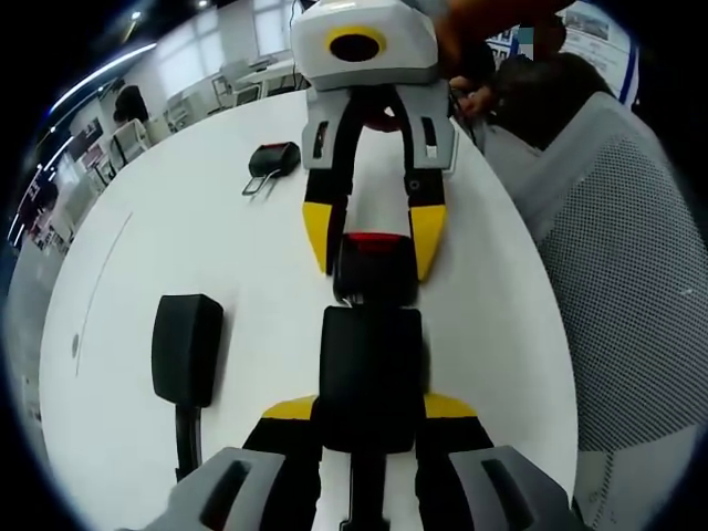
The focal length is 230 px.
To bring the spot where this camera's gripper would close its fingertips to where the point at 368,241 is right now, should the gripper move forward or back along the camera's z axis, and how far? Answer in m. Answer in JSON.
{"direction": "forward", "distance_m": 0.025}

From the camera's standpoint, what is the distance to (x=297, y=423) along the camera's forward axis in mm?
76

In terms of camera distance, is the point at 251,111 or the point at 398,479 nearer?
the point at 398,479

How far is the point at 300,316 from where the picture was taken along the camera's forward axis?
144mm

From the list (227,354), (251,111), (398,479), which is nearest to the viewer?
(398,479)

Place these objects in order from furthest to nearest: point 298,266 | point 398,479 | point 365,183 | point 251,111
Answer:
1. point 251,111
2. point 365,183
3. point 298,266
4. point 398,479

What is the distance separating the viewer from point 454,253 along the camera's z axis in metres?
0.165

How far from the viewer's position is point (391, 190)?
20.0cm

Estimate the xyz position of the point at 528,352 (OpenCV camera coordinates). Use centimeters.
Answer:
(11.1, 4.8, 12.5)

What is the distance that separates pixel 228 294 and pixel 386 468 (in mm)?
156

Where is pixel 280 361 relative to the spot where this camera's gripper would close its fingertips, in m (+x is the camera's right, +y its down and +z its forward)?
(-0.054, -0.010, 0.015)

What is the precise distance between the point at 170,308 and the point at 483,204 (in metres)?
0.267

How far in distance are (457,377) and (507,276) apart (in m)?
0.087

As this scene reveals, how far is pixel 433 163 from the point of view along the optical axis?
0.121m

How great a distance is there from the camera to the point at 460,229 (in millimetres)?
176

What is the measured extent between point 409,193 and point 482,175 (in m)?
0.152

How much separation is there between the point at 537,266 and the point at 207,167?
1.367ft

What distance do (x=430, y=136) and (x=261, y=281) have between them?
149 millimetres

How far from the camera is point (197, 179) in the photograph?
9.52 inches

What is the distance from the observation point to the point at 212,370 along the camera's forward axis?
122mm

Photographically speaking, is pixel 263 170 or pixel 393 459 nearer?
pixel 393 459

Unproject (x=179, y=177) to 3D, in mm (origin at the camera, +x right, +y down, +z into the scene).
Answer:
(-291, -163, 257)

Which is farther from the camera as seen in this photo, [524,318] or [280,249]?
[280,249]

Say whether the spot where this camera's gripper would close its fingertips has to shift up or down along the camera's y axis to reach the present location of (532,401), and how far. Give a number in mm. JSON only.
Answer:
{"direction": "down", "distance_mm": 20}

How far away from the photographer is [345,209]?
15.6cm

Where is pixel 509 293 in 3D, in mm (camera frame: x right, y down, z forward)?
(106, 9, 147)

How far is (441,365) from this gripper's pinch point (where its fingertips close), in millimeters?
45
